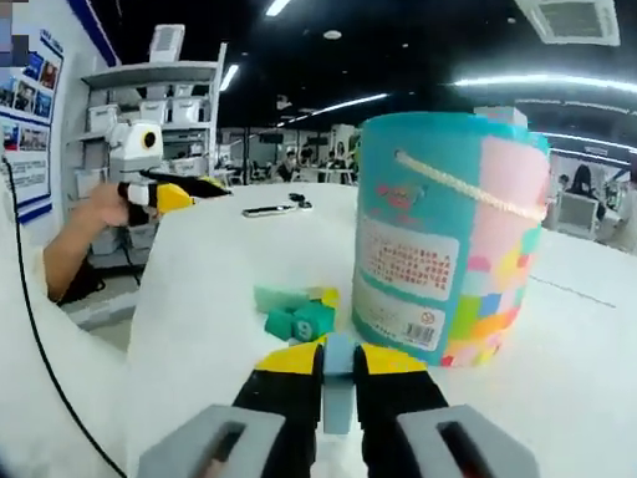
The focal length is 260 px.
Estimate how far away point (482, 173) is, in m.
0.152
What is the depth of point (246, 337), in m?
0.233
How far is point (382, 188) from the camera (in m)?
0.203
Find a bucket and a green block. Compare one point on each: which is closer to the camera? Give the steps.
Bucket: pixel (453, 184), depth ≈ 16.1 cm
Green block: pixel (315, 316), depth ≈ 22.9 cm
Compare the depths: 16.1 < 22.9
Answer: bucket
